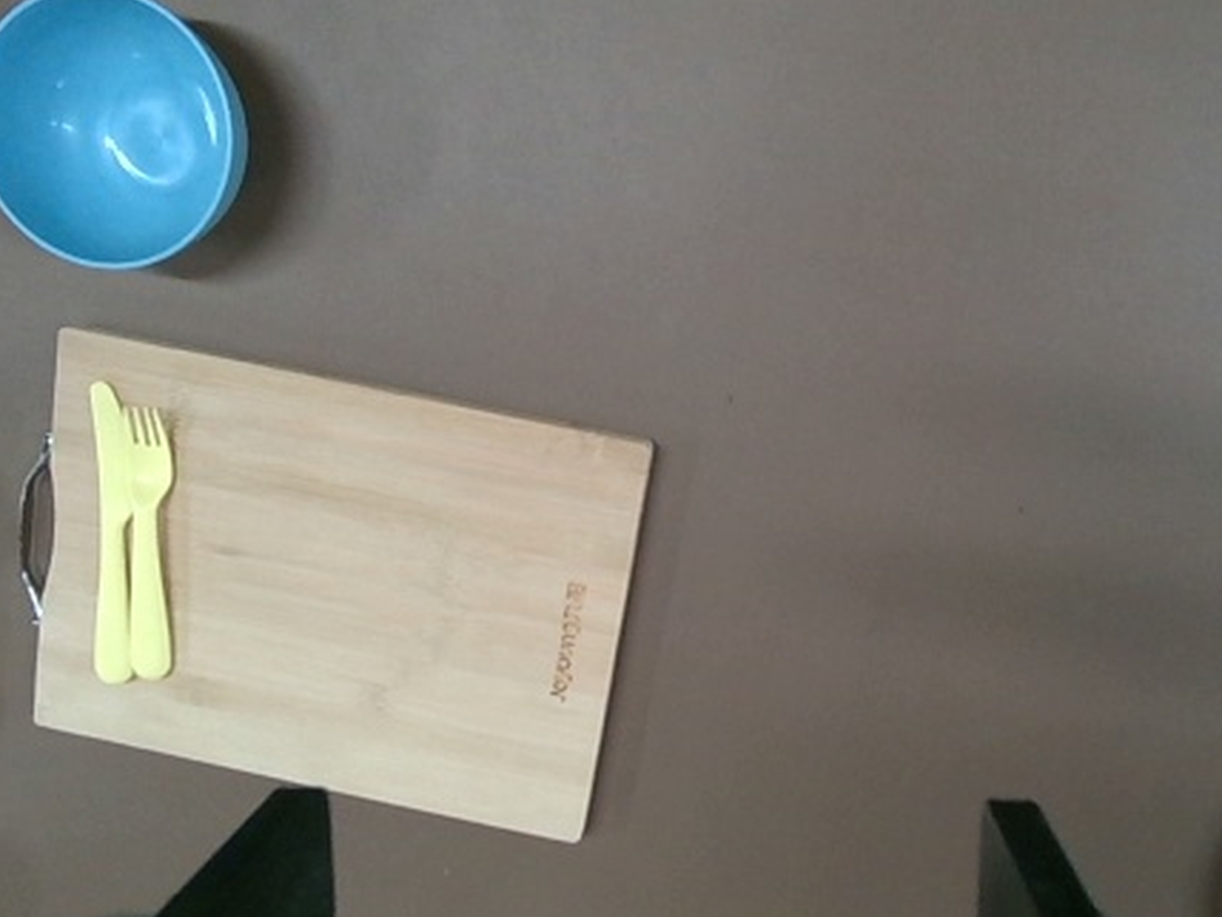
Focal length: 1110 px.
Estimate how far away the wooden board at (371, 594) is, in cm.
63.3
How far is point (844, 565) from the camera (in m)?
0.606
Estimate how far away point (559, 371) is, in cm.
59.6
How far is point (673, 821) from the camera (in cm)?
63.9
